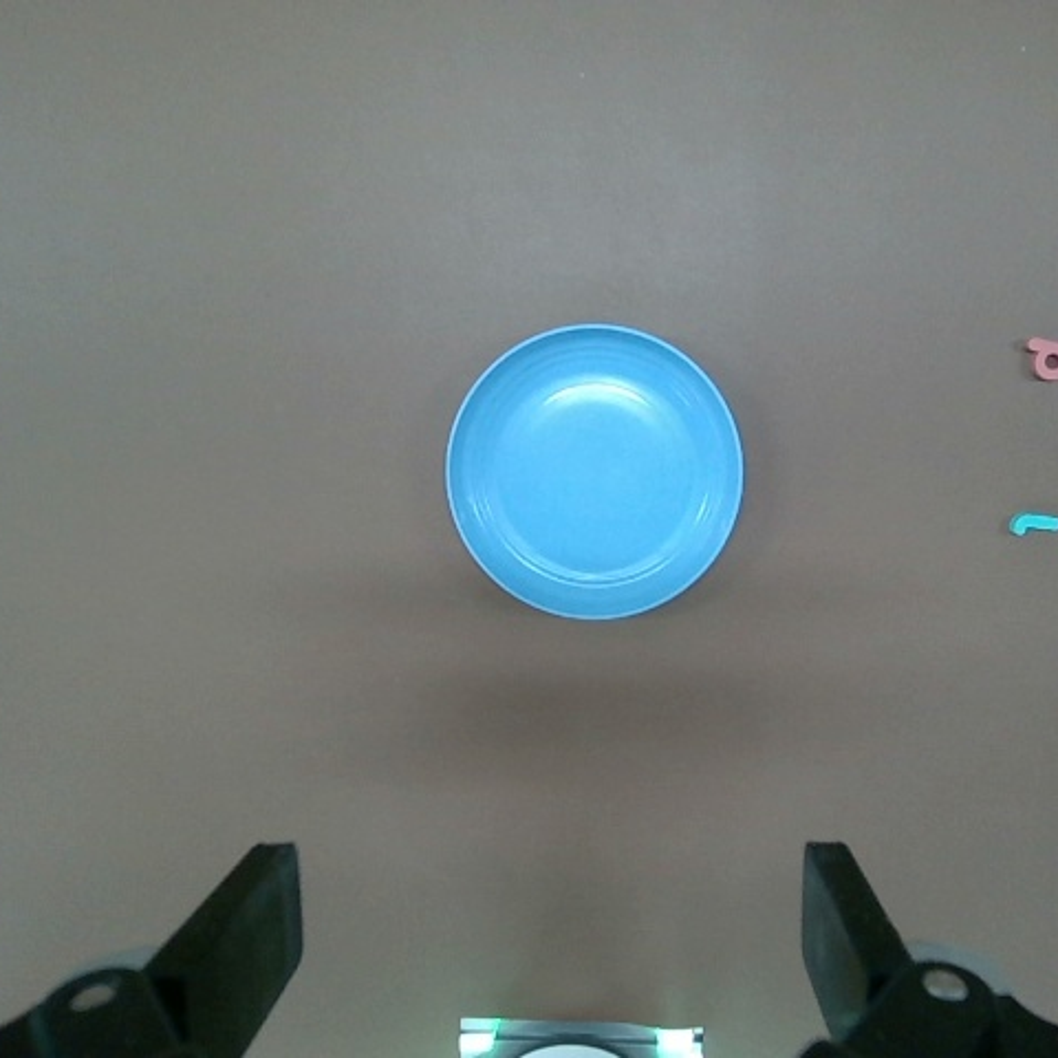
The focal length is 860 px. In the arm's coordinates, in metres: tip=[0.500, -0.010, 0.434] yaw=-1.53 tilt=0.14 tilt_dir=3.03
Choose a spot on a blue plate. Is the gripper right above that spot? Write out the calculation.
Blue plate: pixel (594, 461)
Spot straight below the gripper: (606, 488)
Gap right in the image: about -0.008 m
Gap up in the image: about 0.018 m
Image right, in the arm's axes = (cos(yaw), sin(yaw)) = (cos(-1.53), sin(-1.53)) = (0.041, -0.999)
Image up, in the arm's axes = (-sin(yaw), cos(yaw)) = (0.999, 0.041)
Move = gap right * image right + gap up * image up = -0.008 * (0.041, -0.999) + 0.018 * (0.999, 0.041) = (0.018, 0.009) m
New position = tip + move = (0.500, -0.010) + (0.018, 0.009) = (0.518, -0.001) m
Distance to move = sqrt(0.018^2 + 0.009^2) = 0.02012 m
Lined up (within 0.02 m)? 0.02012 >= 0.02, so no
